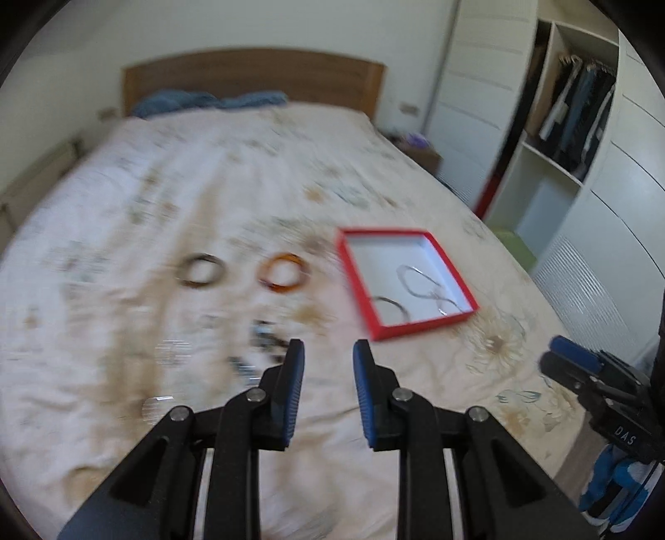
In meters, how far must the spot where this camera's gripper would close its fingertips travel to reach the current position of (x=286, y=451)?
0.187

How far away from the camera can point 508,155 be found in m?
1.176

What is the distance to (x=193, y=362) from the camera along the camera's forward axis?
28.7 centimetres

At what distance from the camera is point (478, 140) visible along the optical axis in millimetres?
1313

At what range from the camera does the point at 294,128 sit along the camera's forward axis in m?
1.077

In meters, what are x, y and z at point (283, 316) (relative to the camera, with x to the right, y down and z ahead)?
(-0.066, 0.052, 0.362)

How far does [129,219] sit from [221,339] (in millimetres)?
395

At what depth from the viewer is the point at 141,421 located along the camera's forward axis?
21.2cm

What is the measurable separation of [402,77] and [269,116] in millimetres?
1212

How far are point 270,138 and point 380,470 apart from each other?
109.0 centimetres

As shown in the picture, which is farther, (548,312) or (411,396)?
(548,312)

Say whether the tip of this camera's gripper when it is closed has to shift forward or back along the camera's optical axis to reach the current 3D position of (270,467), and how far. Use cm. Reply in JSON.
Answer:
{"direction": "forward", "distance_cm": 7.8}

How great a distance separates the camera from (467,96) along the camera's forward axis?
4.172ft

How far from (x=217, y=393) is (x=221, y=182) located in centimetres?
52.9

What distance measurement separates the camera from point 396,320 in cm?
38.9

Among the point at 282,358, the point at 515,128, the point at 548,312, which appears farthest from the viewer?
the point at 515,128

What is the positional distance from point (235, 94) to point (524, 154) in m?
1.906

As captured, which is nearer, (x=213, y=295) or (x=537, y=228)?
(x=213, y=295)

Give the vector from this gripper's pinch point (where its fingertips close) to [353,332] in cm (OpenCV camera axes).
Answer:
(3.5, 4.1, 23.4)

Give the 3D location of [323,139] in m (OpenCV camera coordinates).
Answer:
(-0.027, -0.630, 1.024)

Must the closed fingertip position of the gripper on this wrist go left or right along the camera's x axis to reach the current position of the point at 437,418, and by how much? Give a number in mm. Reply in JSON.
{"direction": "right", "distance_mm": 34}

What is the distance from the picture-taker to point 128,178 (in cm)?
58.1

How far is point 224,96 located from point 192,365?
1.723m

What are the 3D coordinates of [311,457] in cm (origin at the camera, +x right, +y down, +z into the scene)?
(-1.9, 19.5, 23.1)

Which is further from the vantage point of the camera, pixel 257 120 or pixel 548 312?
pixel 257 120

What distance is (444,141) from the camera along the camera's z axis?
1.626 m

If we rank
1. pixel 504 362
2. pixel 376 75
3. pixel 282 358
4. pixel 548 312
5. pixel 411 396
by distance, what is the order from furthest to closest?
pixel 376 75, pixel 548 312, pixel 504 362, pixel 282 358, pixel 411 396
